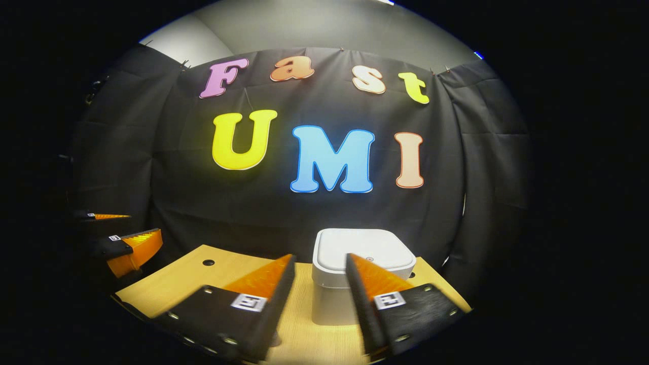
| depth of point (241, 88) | 570mm |
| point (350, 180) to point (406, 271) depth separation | 434mm |
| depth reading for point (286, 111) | 607mm |
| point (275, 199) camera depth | 619mm |
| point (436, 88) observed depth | 672mm |
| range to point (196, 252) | 502mm |
